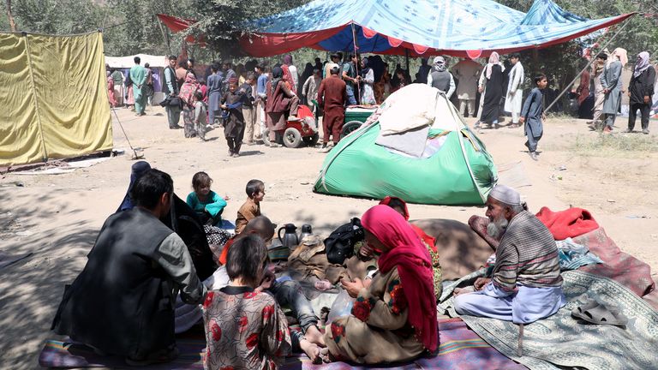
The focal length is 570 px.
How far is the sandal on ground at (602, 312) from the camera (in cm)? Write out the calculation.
Opposite edges: (573, 308), (626, 324)
Physical span ≈ 35.2 cm
Span in pixels = √((626 - 573)² + (324 - 308)²) = 55 px
Depth = focal length · physical span / span in pixels = 570 · 35.2 / 55 = 364.8 cm
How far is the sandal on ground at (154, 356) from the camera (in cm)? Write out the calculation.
Opposite edges: (126, 363), (177, 348)
Physical span ≈ 28.9 cm
Span in pixels = √((177 - 126)² + (363 - 348)²) = 53 px
Depth = focal length · physical span / span in pixels = 570 · 28.9 / 53 = 310.8 cm
